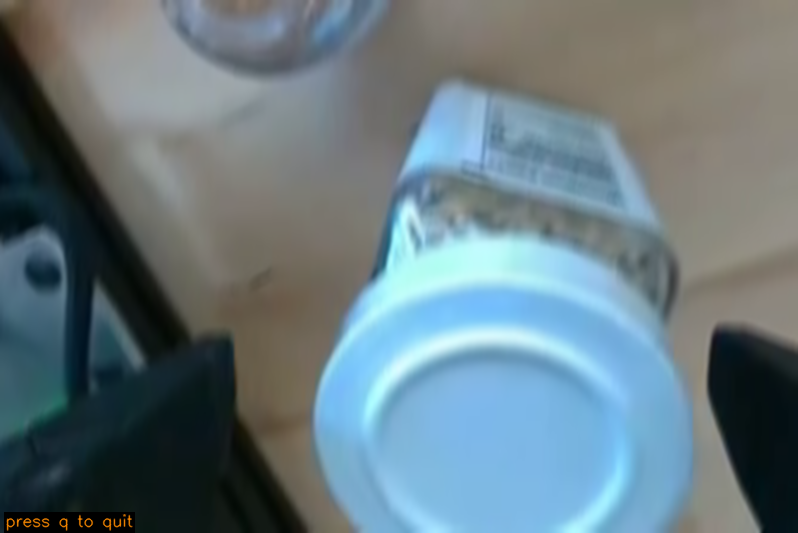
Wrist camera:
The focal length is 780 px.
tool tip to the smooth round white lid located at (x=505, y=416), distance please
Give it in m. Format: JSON {"value_m": 0.026}
